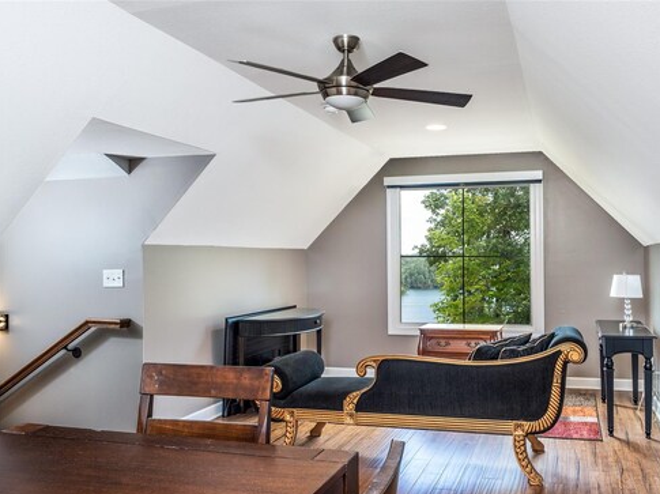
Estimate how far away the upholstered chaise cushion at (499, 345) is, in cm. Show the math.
Edges: (468, 357), (528, 341)
True size ≈ 37.2 cm
Size in the image = √((528 − 468)² + (357 − 341)²) = 62 px
Focal length ≈ 600 px
Distance = focal length × true size ÷ size in the image = 600 × 37.2 ÷ 62 = 360.0 cm
